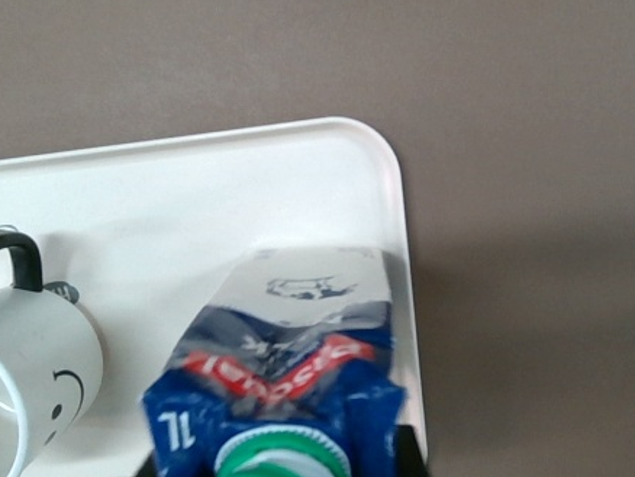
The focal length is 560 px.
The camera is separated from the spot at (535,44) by 28.4 centimetres.
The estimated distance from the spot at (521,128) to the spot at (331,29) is 11.1 centimetres.
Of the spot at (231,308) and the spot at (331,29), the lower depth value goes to the spot at (231,308).
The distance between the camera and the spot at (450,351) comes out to 30.9 centimetres.
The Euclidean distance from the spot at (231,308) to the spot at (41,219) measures 18.6 centimetres.
